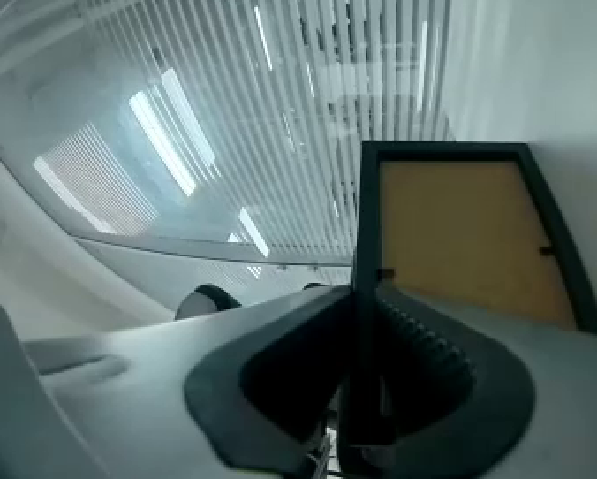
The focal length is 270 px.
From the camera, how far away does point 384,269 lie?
0.381 ft

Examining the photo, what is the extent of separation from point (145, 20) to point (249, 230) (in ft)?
1.980

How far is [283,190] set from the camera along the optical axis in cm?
64.8

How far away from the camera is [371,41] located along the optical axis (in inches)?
11.75

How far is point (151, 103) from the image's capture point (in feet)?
1.678

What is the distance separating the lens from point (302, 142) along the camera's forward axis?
0.508 m

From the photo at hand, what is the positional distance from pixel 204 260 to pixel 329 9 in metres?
0.992

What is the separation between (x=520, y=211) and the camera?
103 mm

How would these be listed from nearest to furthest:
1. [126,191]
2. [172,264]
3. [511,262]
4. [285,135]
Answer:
1. [511,262]
2. [285,135]
3. [126,191]
4. [172,264]

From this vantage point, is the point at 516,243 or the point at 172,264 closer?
the point at 516,243

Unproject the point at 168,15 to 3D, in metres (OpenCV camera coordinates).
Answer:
(-0.247, -0.350, 0.343)

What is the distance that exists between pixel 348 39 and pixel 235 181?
1.437 ft

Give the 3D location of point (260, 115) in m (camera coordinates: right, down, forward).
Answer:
(-0.080, -0.227, 0.475)

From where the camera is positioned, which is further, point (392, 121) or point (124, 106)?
point (124, 106)

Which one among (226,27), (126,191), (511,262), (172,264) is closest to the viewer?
(511,262)

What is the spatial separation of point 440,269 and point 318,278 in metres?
0.917

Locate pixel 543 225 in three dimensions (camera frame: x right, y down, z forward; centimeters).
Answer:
(11.7, 0.2, 9.9)

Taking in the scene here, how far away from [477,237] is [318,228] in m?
0.655

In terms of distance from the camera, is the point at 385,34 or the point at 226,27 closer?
the point at 385,34

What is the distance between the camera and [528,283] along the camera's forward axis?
9.8cm

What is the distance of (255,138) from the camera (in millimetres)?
527

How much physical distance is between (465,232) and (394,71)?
339 mm

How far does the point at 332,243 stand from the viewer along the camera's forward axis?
0.813 metres
